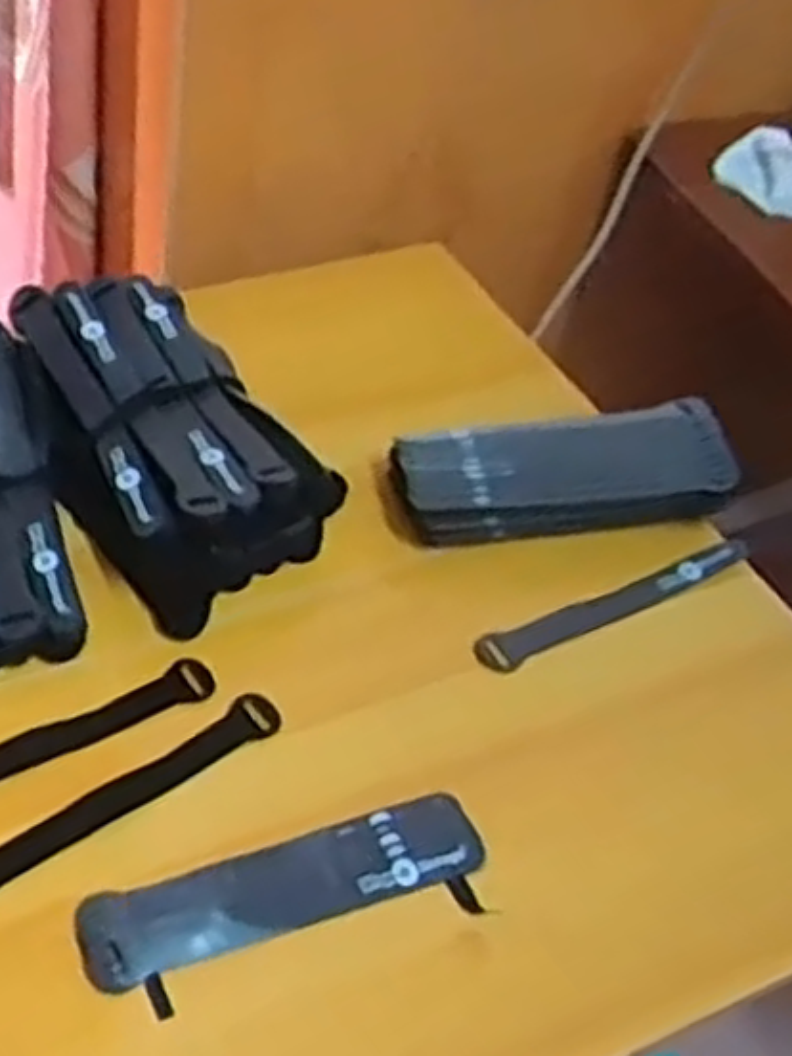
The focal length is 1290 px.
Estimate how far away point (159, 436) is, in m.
0.727
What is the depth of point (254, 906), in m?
0.613
